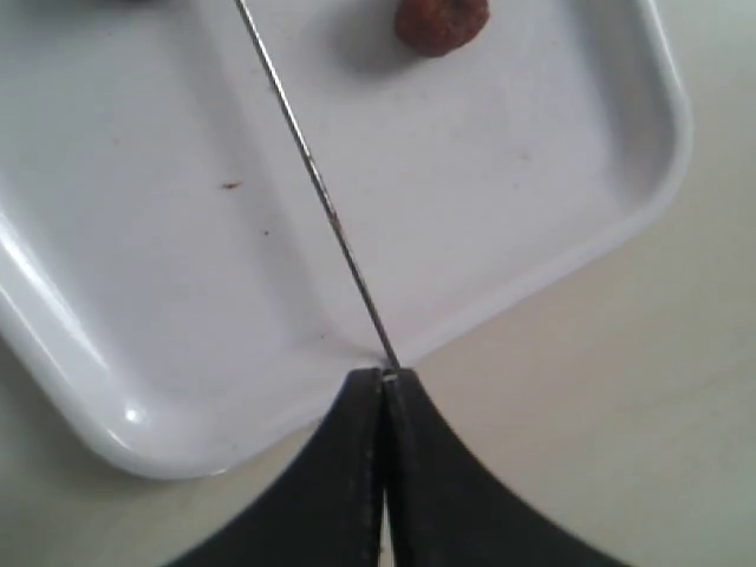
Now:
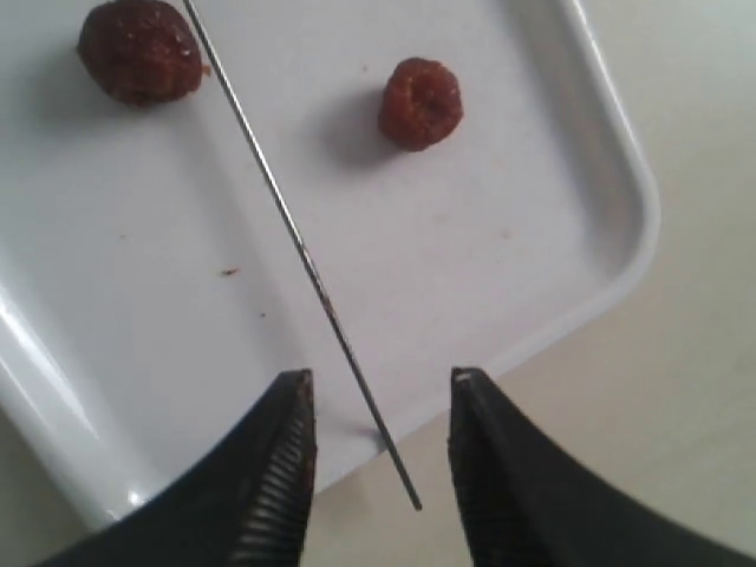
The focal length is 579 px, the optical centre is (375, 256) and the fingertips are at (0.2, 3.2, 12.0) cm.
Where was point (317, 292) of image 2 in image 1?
[324, 206]
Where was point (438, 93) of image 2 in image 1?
out of view
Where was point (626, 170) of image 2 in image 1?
[660, 89]
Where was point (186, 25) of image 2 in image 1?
out of view
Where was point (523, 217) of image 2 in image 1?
[546, 138]
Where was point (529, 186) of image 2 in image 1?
[555, 102]
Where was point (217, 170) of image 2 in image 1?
[219, 72]
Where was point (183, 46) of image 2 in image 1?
out of view
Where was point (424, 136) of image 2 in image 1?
[446, 38]
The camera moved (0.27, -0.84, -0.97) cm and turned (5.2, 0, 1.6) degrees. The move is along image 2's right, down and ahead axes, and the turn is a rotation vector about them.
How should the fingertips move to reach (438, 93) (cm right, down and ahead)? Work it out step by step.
Same point in image 1: out of view, so can't triangulate
Depth ≈ 15.9 cm
Right of the camera = (x - centre x) · depth / focal length = (438 - 375) · 15.9 / 579 = 1.7 cm
Down from the camera = (y - centre y) · depth / focal length = (93 - 256) · 15.9 / 579 = -4.5 cm
From the fingertips = (right, down, depth) - fingertips = (1.7, -4.5, 15.9) - (0.2, 3.2, 12.0) = (1.5, -7.7, 3.9) cm
Is that point where the fingertips would close? no
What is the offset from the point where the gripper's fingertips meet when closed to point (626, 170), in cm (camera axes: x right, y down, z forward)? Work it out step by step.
Same point in image 1: (660, 89)
Lens distortion: small
Without the rotation = (660, 89) rotated by (-5.2, 0, -1.6) degrees = (650, 137)
Parallax in y = 137 - 170 = -33 px
Pixels from centre = 137 - 256 = -119 px
Depth = (focal length · move down - pixels from centre · move ahead) / parallax = (579 · (-0.84) - (-119) · (-0.97)) / (-33) = (-486.36 - 115.43) / (-33) = -601.79 / (-33) = 18.2 cm
Right of the camera = (x - centre x) · depth / focal length = (626 - 375) · 18.2 / 579 = 7.9 cm
Down from the camera = (y - centre y) · depth / focal length = (170 - 256) · 18.2 / 579 = -2.7 cm
From the fingertips = (right, down, depth) - fingertips = (7.9, -2.7, 18.2) - (0.2, 3.2, 12.0) = (7.7, -5.9, 6.2) cm
Is that point where the fingertips would close? no
